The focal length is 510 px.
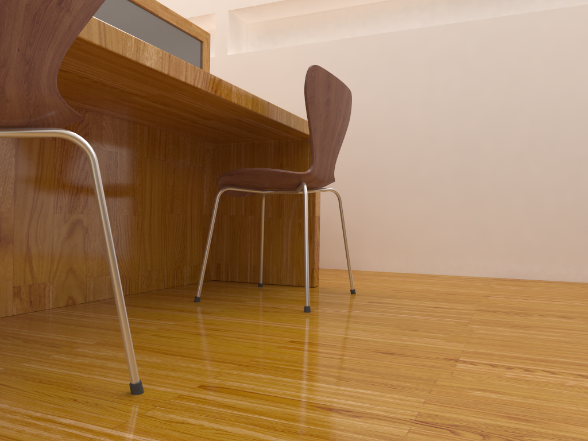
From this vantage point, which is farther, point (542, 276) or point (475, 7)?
point (475, 7)

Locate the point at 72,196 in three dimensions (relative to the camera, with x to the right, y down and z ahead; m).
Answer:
(-0.62, -0.07, 1.43)

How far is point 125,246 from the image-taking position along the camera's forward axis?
163 centimetres

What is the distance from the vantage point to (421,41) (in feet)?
8.20

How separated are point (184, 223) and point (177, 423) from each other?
1.35 metres

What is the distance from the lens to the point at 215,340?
104 centimetres

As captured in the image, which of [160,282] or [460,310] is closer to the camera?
[460,310]

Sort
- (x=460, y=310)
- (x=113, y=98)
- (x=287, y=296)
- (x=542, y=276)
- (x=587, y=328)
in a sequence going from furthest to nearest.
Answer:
(x=542, y=276) > (x=287, y=296) > (x=460, y=310) > (x=113, y=98) > (x=587, y=328)

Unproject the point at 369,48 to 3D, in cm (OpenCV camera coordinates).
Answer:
(39, -88, 261)

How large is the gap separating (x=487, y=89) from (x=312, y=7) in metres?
1.13

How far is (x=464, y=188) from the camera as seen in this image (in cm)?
241

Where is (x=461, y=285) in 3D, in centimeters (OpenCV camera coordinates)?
(67, 26, 203)

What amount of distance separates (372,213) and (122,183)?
1.36 metres

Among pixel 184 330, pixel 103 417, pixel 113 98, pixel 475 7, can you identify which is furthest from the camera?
pixel 475 7

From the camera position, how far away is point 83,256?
1.47 metres

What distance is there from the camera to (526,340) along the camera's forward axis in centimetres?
108

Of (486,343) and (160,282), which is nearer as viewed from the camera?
(486,343)

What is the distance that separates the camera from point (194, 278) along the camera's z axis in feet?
6.47

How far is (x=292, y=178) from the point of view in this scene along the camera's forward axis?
1.47m

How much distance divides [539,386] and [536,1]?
2321mm

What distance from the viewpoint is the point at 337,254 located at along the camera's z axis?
105 inches

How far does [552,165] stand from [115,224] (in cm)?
185

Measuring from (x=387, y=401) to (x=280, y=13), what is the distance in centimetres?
273
